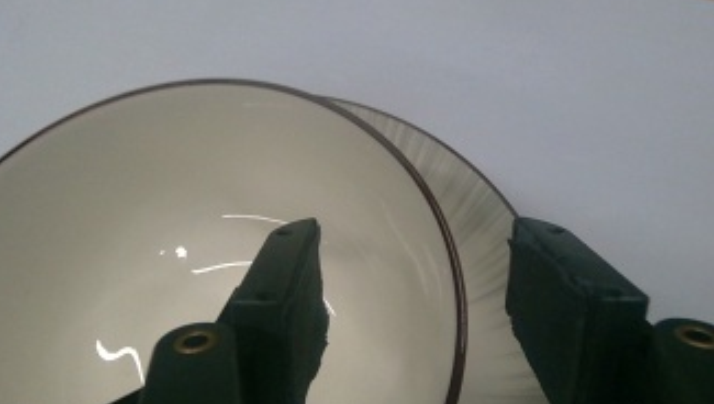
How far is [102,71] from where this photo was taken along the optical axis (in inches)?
8.85

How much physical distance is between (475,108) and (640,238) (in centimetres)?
8.0

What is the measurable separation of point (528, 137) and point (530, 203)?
0.097ft

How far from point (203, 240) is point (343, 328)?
0.057 m

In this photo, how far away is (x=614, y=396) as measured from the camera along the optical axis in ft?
0.229

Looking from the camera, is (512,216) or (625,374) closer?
(625,374)

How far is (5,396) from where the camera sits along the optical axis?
0.139 metres

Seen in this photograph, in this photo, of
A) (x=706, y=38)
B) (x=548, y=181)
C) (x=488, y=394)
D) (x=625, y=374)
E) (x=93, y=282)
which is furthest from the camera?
(x=706, y=38)

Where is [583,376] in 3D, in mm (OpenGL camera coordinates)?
(34, -26, -70)

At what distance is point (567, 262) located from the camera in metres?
0.079

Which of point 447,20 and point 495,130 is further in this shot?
point 447,20

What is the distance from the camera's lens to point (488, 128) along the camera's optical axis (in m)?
0.194

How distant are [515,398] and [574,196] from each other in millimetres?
83

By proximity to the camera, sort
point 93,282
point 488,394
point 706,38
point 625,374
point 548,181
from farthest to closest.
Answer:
point 706,38 > point 548,181 > point 93,282 > point 488,394 > point 625,374

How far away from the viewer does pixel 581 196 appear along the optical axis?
17.8cm

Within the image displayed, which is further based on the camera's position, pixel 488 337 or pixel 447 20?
pixel 447 20

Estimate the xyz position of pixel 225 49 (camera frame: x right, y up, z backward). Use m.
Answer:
(-0.061, 0.070, -0.225)

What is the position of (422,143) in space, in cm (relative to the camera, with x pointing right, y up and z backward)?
(2.2, 1.9, -15.7)

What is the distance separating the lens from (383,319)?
155mm

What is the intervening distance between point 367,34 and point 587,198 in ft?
0.395

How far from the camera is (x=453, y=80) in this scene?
0.206 m

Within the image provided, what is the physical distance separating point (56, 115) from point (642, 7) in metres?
0.268

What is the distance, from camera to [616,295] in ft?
0.224
